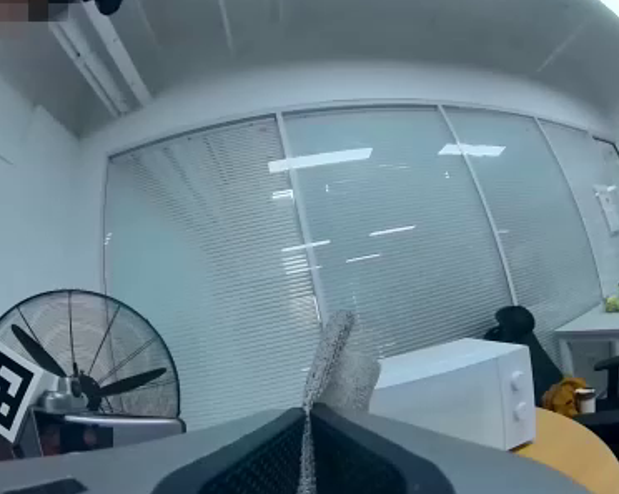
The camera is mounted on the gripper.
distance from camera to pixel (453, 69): 1719 millimetres.
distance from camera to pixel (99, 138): 1311 millimetres.
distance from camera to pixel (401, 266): 1194 millimetres.
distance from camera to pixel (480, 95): 1637 millimetres.
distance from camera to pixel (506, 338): 933 millimetres.
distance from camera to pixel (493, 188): 1384 millimetres.
